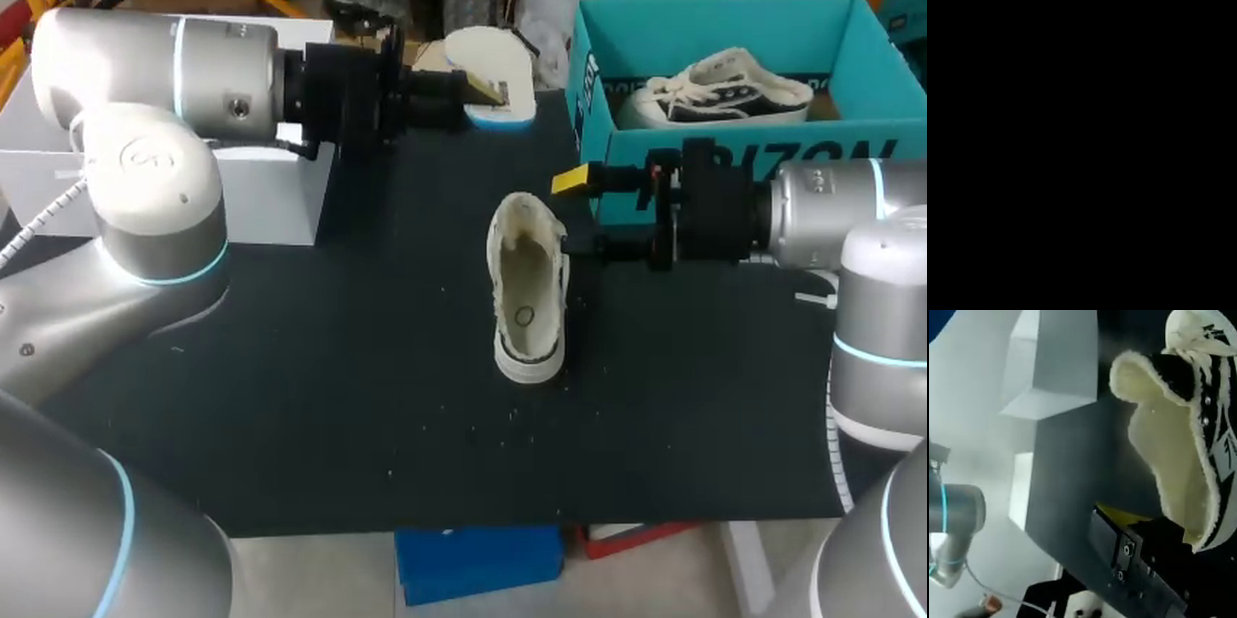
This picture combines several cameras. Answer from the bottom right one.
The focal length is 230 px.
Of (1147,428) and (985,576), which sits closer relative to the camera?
(1147,428)

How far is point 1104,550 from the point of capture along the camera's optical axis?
10.2 centimetres

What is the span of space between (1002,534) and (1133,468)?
1513 millimetres

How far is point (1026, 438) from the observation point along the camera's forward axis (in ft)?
5.46

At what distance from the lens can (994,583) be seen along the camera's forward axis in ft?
5.30

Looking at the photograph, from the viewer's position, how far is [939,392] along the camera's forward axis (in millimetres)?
1343

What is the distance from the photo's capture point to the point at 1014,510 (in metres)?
1.51

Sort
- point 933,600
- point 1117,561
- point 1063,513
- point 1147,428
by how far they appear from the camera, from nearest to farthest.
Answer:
point 1117,561
point 1147,428
point 1063,513
point 933,600

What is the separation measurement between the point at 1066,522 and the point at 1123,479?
0.704 feet

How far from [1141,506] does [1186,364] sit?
212mm

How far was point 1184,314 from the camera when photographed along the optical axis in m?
0.19

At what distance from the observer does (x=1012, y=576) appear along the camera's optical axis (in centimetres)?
168.1

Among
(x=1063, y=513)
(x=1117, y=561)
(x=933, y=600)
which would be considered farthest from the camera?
(x=933, y=600)

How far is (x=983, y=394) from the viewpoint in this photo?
1496 millimetres

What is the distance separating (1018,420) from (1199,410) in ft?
5.24

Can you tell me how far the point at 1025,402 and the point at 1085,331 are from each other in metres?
0.22

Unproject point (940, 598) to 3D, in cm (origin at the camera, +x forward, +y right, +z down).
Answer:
(141.8, -101.3, 116.5)

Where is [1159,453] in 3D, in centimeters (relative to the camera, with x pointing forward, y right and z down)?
(22.4, 7.7, -0.7)

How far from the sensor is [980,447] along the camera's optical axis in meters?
1.51

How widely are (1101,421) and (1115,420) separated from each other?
0.141ft

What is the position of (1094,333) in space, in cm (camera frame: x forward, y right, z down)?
(46.3, 4.3, -28.1)

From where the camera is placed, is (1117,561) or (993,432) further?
(993,432)

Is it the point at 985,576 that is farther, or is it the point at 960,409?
the point at 985,576
